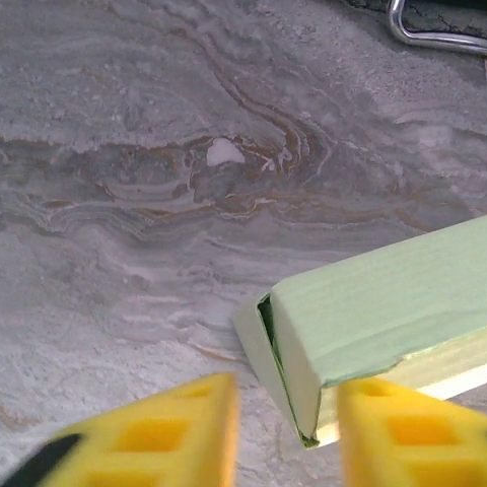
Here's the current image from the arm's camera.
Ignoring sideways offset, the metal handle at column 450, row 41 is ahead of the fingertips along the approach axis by 23 cm.
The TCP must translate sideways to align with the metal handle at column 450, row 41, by 11 cm right.
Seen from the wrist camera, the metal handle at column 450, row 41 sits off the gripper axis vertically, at 8 cm up.
